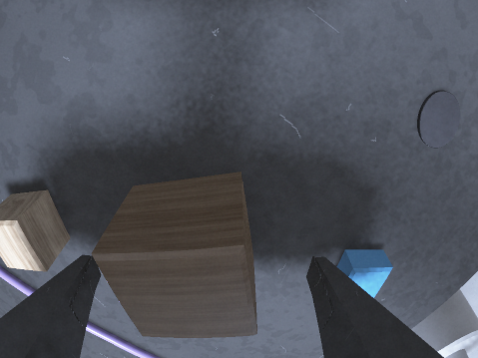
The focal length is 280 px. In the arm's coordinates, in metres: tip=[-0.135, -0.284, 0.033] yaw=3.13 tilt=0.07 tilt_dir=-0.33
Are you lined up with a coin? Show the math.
Coin: at (438, 119)
Spot straight below the gripper: (206, 242)
Gap right in the image ≈ 0.089 m
Gap up in the image ≈ 0.059 m
Image right, in the arm's axes = (cos(yaw), sin(yaw)) = (cos(3.13), sin(3.13)) = (-1.000, 0.012)
Image up, in the arm's axes = (-sin(yaw), cos(yaw)) = (-0.012, -1.000)
Move = gap right * image right + gap up * image up = 0.089 * (-1.000, 0.012) + 0.059 * (-0.012, -1.000) = (-0.090, -0.058) m
New position = tip + move = (-0.135, -0.284) + (-0.090, -0.058) = (-0.225, -0.342) m
Distance to move = sqrt((-0.090)^2 + (-0.058)^2) = 0.107 m
Lined up (within 0.02 m)? 0.107 >= 0.02, so no
